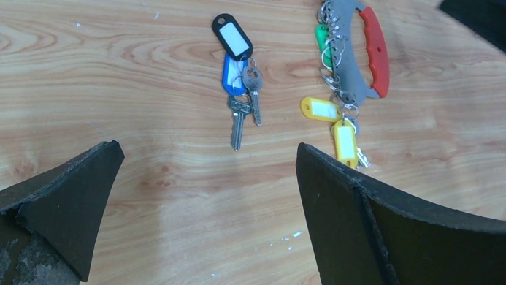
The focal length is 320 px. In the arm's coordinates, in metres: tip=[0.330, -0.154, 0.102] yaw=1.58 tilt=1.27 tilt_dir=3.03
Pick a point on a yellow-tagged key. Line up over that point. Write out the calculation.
Yellow-tagged key: at (320, 109)
Where the gripper would land: (156, 177)
Error right in the picture ~ 0.158 m
Error up in the picture ~ 0.076 m
Picture right, in the arm's axes = (cos(yaw), sin(yaw)) = (cos(1.58), sin(1.58)) = (-0.009, 1.000)
Picture up, in the arm's axes = (-sin(yaw), cos(yaw)) = (-1.000, -0.009)
Move = error right * picture right + error up * picture up = 0.158 * (-0.009, 1.000) + 0.076 * (-1.000, -0.009) = (-0.077, 0.157) m
New position = tip + move = (0.330, -0.154) + (-0.077, 0.157) = (0.253, 0.003) m
Length of the move = sqrt((-0.077)**2 + 0.157**2) = 0.175 m
Lined up to begin with (within 0.02 m)? 0.175 >= 0.02, so no
